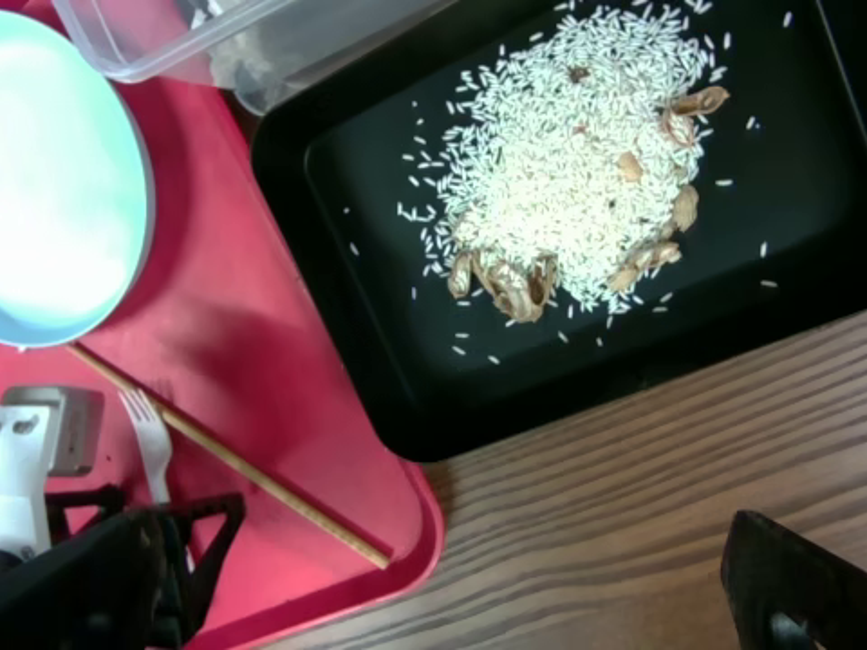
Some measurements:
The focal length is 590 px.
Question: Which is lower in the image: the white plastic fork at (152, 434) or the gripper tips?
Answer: The gripper tips

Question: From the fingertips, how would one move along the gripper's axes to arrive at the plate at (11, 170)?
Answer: 10.1 inches to the left / 0.4 inches up / 10.9 inches forward

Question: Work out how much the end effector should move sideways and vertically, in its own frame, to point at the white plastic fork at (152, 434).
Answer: 7.1 inches to the left / 5.5 inches down

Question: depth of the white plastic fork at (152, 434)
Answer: 14.1 inches

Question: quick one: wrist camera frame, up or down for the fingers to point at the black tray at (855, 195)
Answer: Up

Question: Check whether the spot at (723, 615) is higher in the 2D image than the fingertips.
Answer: No

